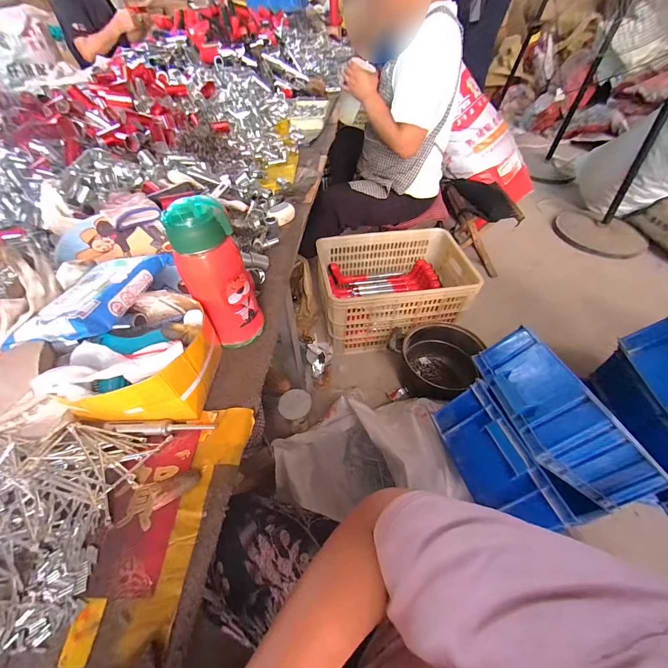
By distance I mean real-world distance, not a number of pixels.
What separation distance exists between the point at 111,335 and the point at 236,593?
34.9 cm

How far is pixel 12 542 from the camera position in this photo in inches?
12.47

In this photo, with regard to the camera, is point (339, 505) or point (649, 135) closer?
point (339, 505)

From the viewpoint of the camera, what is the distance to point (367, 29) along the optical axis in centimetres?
112.4

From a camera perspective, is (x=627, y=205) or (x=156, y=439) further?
(x=627, y=205)

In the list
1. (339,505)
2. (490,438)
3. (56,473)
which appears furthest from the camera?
(339,505)

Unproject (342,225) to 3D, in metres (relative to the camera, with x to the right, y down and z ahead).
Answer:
(0.032, -0.395, 1.150)

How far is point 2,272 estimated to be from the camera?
16.50 inches

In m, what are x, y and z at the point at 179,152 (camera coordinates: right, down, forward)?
(-0.364, -0.428, 0.744)

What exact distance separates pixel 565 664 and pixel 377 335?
3.340ft

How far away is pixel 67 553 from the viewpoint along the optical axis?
31.2 cm

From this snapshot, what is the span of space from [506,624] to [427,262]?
1286mm

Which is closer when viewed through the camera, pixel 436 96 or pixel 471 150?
pixel 436 96

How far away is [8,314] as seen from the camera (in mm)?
357

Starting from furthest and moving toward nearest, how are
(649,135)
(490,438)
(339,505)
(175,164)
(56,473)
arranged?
(649,135) > (339,505) > (175,164) > (490,438) > (56,473)

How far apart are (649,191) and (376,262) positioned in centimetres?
148.4

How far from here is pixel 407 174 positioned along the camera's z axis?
3.844 feet

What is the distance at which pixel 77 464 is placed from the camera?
357 mm

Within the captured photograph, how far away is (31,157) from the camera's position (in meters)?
0.700

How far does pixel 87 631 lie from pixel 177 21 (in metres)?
2.006

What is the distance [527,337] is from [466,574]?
638 millimetres

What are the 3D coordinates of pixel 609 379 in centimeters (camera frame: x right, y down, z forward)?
(78.3, 13.0, 89.7)

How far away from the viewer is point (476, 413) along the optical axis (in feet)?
2.201
